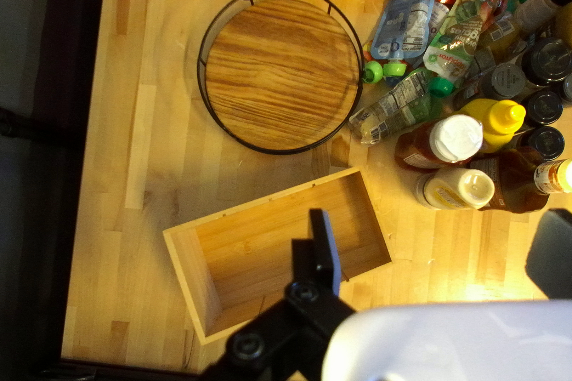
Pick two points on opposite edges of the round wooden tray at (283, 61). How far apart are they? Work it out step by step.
Real size ≈ 22.8 cm
Edges: (221, 30), (343, 122)
Size in pixels = √((343 - 221)² + (122 - 30)²) = 153 px
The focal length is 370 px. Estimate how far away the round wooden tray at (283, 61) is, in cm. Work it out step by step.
Depth = focal length × real size / size in pixels = 370 × 22.8 / 153 = 55.1 cm
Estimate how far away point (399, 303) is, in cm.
56.7
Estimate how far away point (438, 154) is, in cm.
43.5
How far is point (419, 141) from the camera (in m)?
0.461
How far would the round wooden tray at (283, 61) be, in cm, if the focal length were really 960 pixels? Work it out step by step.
Depth = focal length × real size / size in pixels = 960 × 22.8 / 153 = 143.1 cm
